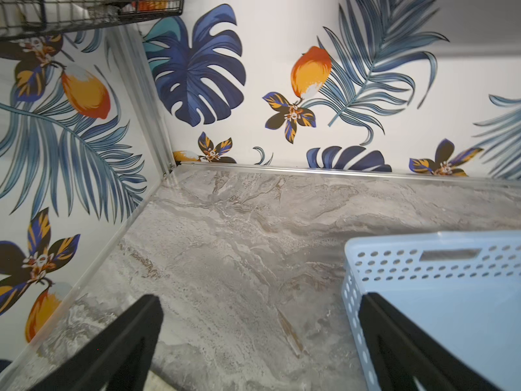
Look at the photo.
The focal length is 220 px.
the basket near x=485, y=289 sideways correction	Right: 287 mm
jaw tips to the basket near x=485, y=289 forward along the tool axis	130 mm
